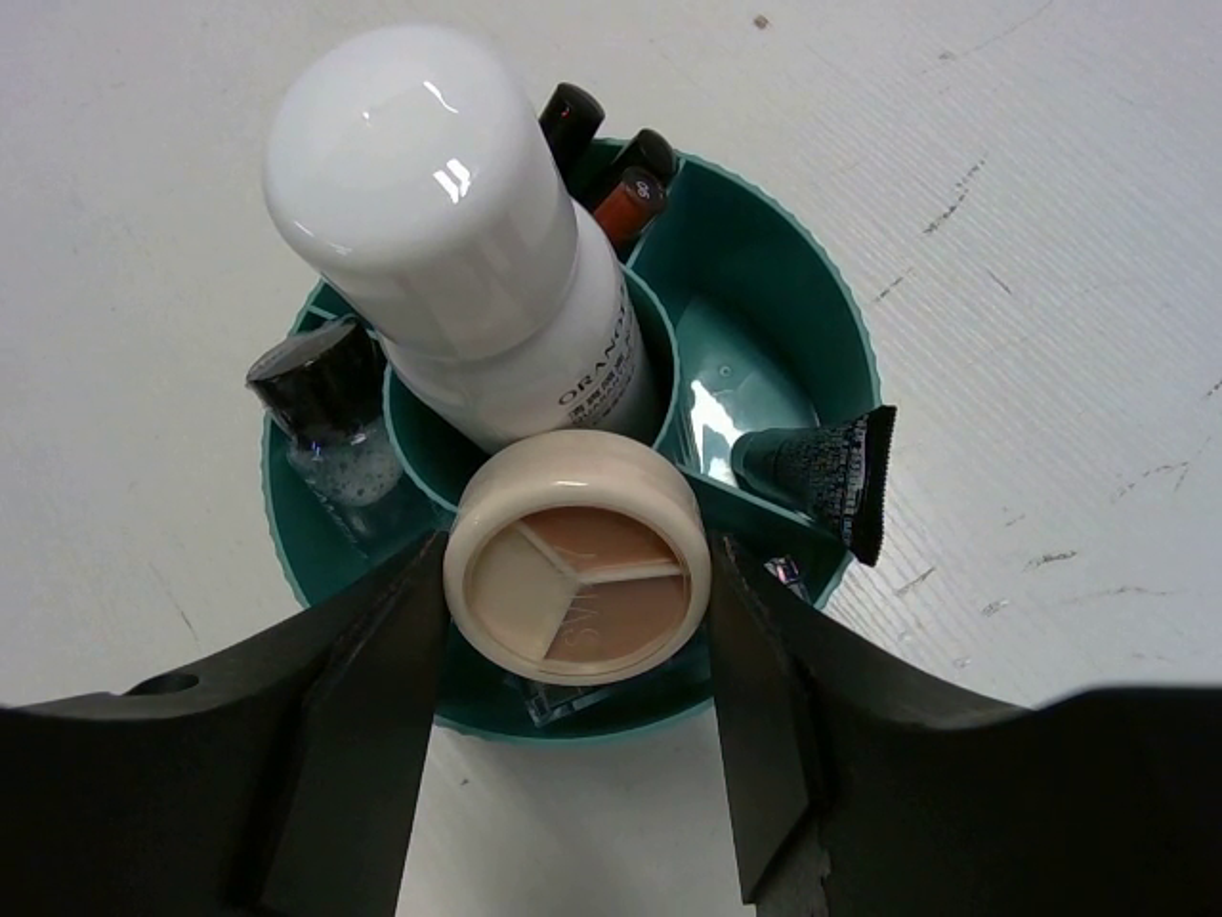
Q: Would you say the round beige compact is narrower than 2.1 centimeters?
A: nope
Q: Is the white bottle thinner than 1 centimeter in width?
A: nope
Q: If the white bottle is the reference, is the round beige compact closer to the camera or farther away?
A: farther
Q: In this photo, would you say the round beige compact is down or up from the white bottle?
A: down
